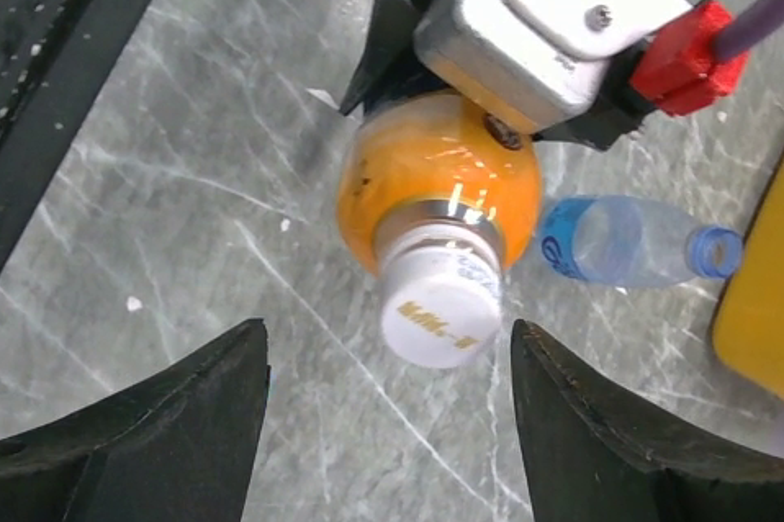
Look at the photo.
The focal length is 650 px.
If the gripper had to move its fingertip point to the bottle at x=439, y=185, what x, y, z displacement in metres along the camera axes (x right, y up, z backward) would that be? -> (0.013, 0.037, -0.020)
